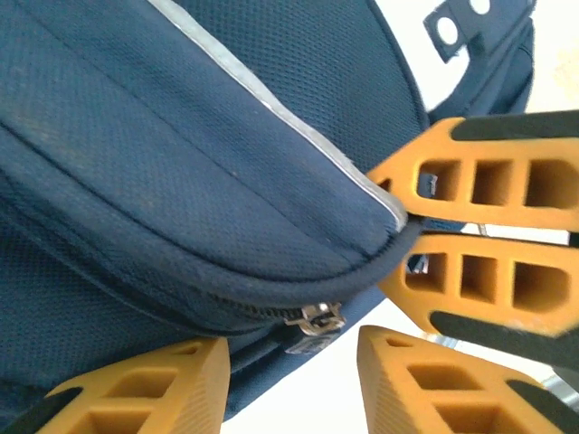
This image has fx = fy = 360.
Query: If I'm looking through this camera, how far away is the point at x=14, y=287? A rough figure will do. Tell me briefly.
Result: Close to 7 cm.
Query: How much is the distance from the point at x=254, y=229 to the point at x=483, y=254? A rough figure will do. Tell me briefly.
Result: Roughly 4 cm.
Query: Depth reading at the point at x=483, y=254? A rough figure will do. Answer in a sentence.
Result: That's 7 cm.
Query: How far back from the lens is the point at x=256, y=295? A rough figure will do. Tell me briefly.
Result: Somewhere near 7 cm.
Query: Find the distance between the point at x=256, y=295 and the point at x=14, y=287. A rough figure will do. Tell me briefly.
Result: Close to 5 cm.
